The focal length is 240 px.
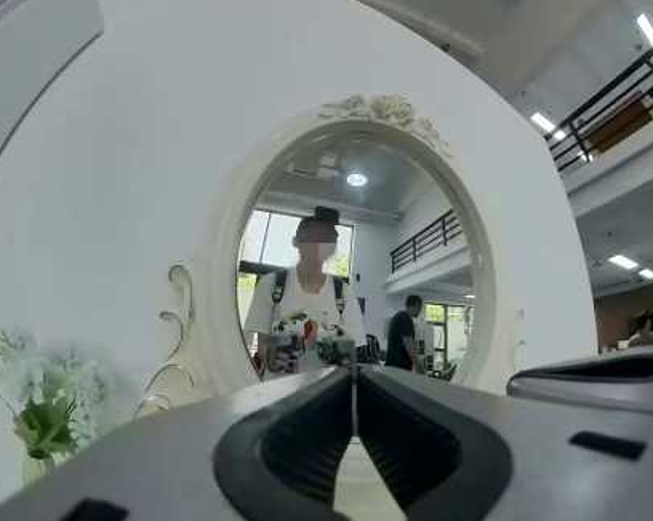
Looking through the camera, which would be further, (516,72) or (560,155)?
(516,72)

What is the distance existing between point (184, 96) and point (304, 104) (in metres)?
0.253

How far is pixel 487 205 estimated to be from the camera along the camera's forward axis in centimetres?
45.7

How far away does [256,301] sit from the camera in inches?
13.36

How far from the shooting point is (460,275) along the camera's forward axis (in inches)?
17.21

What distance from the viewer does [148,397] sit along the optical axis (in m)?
0.255

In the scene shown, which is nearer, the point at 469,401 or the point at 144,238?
the point at 469,401

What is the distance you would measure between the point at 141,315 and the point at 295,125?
0.393 meters

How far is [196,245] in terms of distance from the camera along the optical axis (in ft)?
1.059

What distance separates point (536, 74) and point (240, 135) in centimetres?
509.0

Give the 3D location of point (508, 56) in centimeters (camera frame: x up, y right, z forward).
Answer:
(371.0, 322.6, 276.0)

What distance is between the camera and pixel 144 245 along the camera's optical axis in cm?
31.3

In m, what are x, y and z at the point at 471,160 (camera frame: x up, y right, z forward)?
(0.249, 0.358, 0.504)

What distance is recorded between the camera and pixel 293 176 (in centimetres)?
41.0

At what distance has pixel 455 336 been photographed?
1.293ft

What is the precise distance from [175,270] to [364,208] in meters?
0.324

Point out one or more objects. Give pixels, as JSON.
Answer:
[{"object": "mirror", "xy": [348, 251]}]
